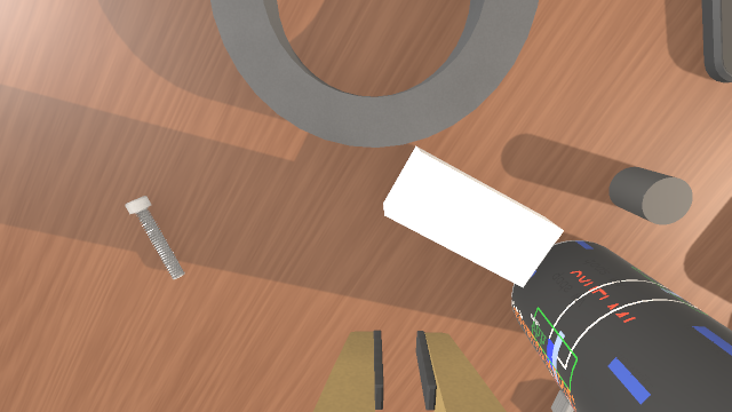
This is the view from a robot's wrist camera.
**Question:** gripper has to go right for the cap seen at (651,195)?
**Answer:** yes

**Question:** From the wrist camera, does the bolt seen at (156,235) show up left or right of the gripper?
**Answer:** left

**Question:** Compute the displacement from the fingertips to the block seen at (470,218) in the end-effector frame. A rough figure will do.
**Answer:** 0.03 m right; 0.01 m up; 0.07 m forward

